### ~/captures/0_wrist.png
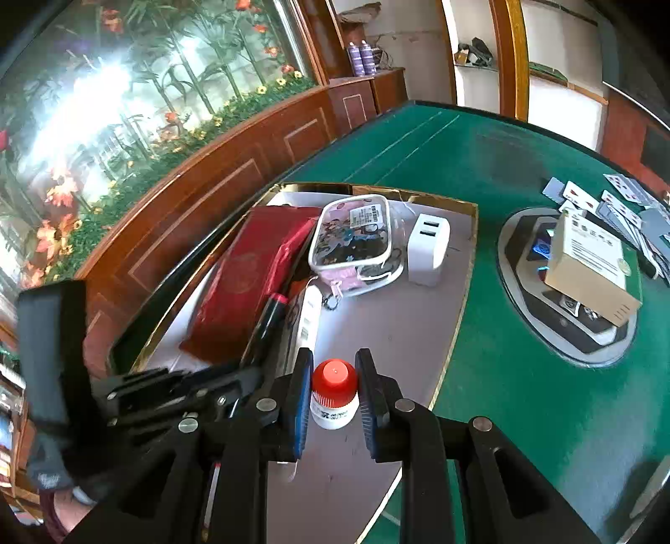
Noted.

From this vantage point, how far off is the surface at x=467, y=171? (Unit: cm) around 28.8cm
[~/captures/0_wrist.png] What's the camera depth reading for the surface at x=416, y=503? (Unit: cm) around 3.9cm
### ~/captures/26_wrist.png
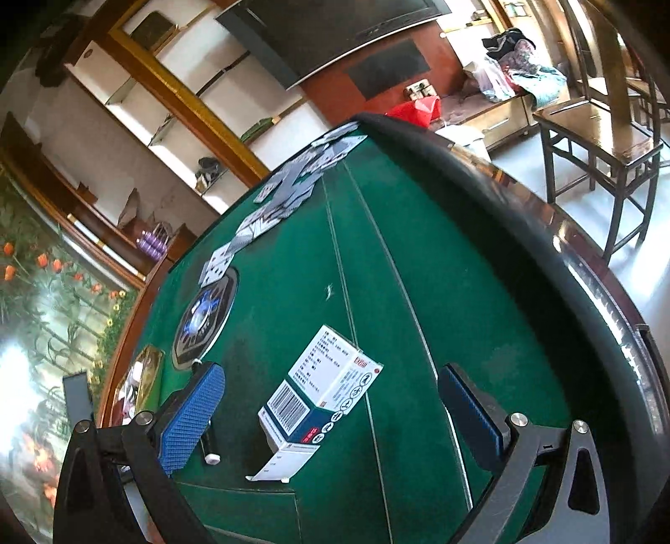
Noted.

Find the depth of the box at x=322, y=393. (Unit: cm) around 13.4cm
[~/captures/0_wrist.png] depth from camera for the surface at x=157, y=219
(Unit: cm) around 74.7cm
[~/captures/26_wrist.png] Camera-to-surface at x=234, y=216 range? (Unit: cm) around 61.3cm
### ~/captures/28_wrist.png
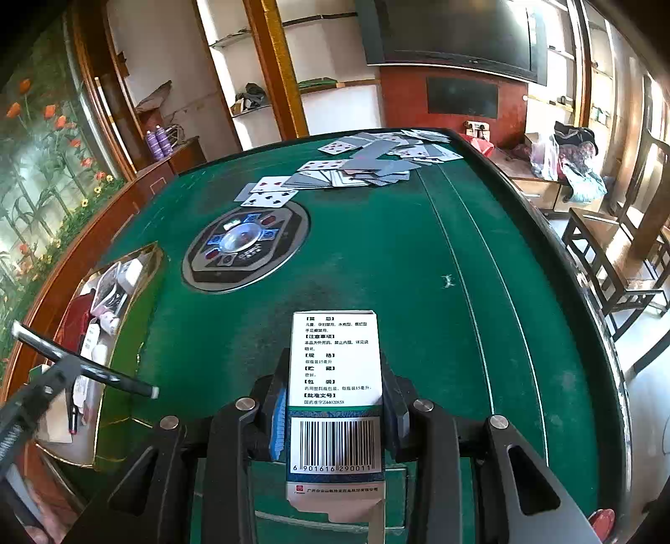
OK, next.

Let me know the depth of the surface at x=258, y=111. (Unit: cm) around 123.7cm
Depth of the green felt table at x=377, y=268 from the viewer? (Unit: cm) around 25.7cm
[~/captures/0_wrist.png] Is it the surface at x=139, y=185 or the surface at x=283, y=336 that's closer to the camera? the surface at x=283, y=336
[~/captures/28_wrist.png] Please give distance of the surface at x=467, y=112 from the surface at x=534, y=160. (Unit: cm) around 52.9cm
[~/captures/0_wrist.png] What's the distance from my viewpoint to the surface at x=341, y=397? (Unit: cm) around 10.0cm
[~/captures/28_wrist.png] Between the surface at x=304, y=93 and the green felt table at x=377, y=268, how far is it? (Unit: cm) around 149.1cm
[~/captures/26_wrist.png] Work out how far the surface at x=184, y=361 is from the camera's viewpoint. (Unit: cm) around 34.0cm
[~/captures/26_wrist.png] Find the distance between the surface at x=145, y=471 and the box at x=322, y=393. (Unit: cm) around 10.4cm
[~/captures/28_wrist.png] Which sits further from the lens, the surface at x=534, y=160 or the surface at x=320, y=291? the surface at x=534, y=160
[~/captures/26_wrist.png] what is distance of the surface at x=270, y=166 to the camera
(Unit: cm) around 149.3cm
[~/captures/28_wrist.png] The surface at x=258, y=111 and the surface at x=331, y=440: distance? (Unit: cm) around 167.3cm
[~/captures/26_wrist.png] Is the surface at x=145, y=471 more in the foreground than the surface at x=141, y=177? yes
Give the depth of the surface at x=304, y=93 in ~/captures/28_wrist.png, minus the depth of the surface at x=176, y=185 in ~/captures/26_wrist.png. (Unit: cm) -28.7cm
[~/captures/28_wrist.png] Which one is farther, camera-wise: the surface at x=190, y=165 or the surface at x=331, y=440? the surface at x=190, y=165
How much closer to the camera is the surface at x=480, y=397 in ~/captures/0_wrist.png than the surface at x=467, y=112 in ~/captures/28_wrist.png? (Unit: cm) 105.5cm
